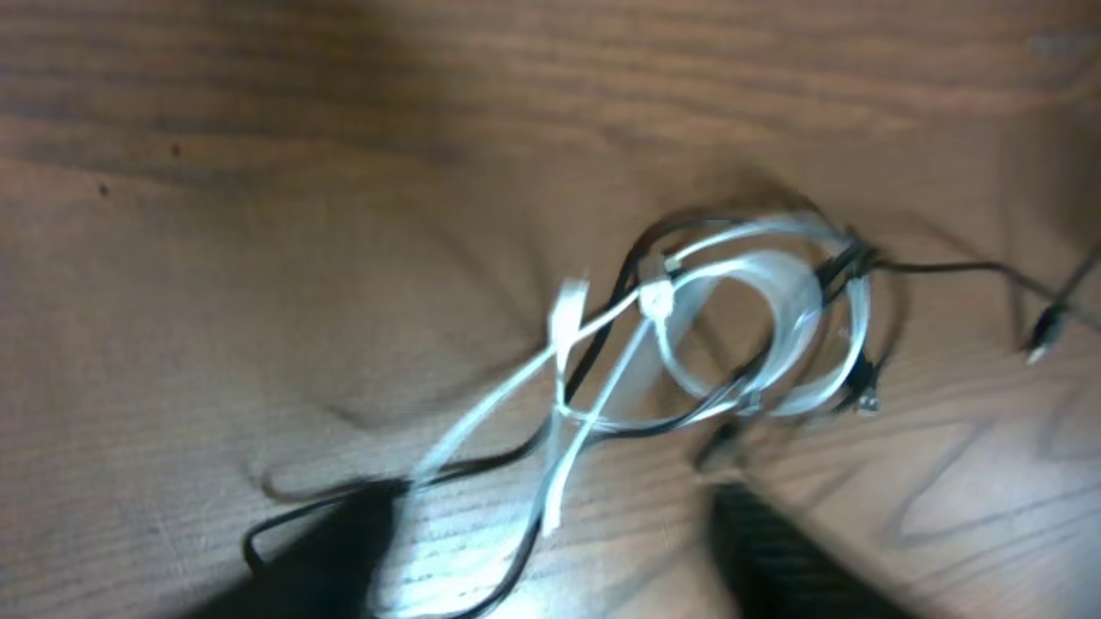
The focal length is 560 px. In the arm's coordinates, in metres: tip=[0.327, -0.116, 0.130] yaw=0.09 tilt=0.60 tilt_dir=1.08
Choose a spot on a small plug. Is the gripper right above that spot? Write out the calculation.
Small plug: at (1050, 325)
Where the gripper would land: (430, 404)
Gap right in the picture: about 0.394 m
Gap up in the picture: about 0.036 m
Picture right, in the arm's axes = (cos(yaw), sin(yaw)) = (cos(0.09), sin(0.09)) = (0.996, 0.090)
Picture up, in the arm's axes = (-sin(yaw), cos(yaw)) = (-0.090, 0.996)
Move = gap right * picture right + gap up * picture up = 0.394 * (0.996, 0.090) + 0.036 * (-0.090, 0.996) = (0.389, 0.071) m
Target = tip + move = (0.327, -0.116) + (0.389, 0.071) = (0.716, -0.045) m
Length of the move = sqrt(0.389^2 + 0.071^2) = 0.395 m
Lined up (within 0.02 m)? 0.395 >= 0.02, so no
